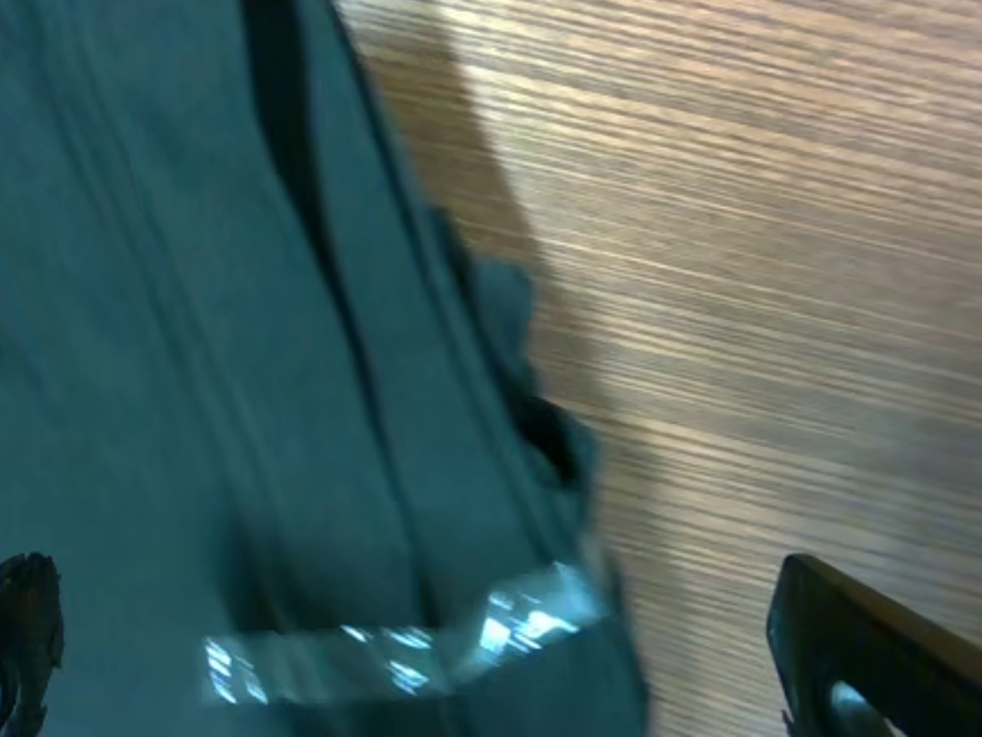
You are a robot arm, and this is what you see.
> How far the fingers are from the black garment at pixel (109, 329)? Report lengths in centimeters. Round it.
7 centimeters
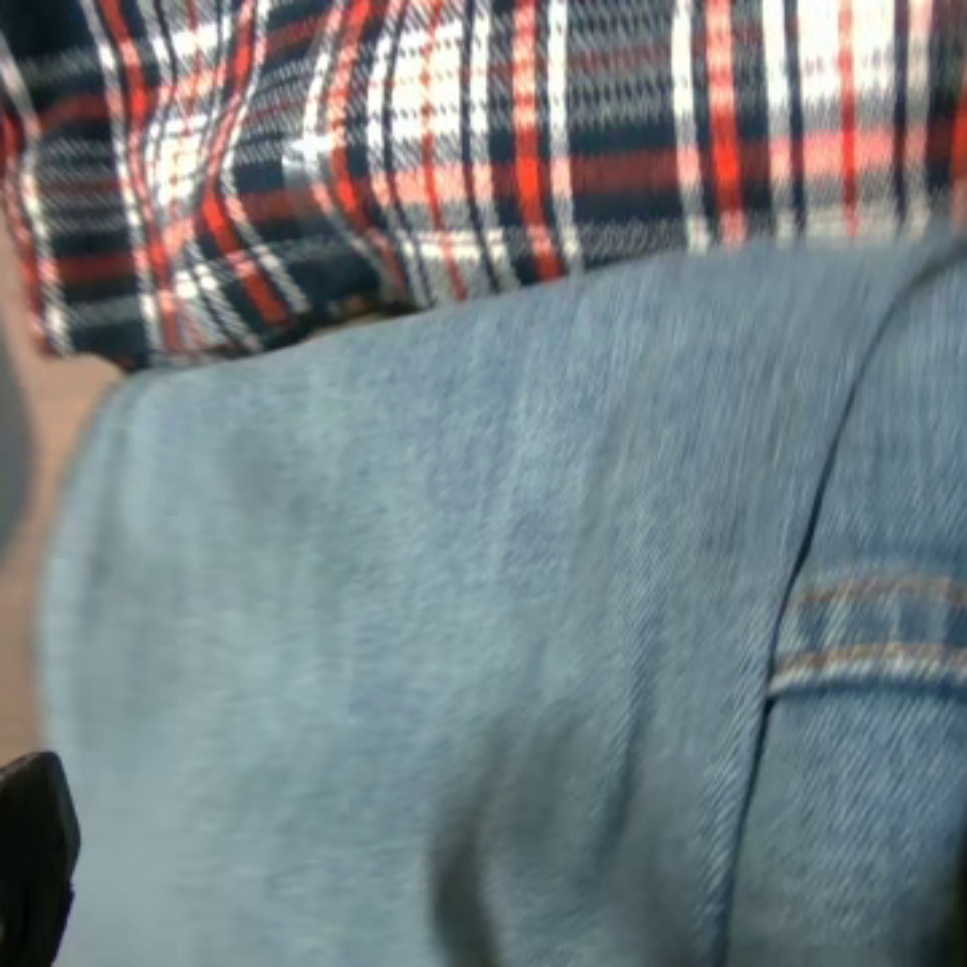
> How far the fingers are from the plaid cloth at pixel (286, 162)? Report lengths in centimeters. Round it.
14 centimeters
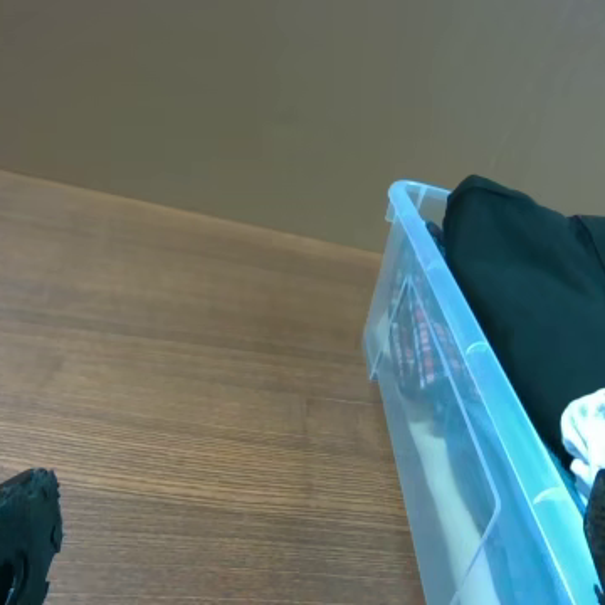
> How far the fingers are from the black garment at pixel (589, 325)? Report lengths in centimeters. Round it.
29 centimeters
